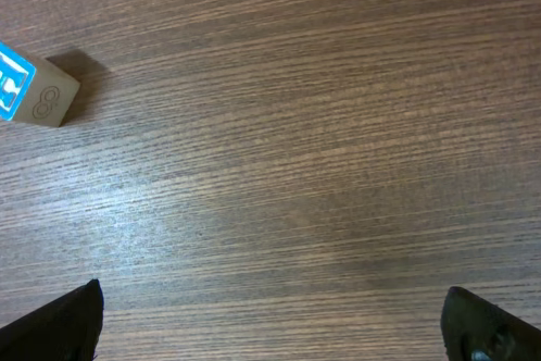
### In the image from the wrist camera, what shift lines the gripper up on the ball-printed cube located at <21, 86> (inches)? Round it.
5 inches left / 2 inches up.

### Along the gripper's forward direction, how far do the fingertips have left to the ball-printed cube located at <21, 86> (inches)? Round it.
4 inches.

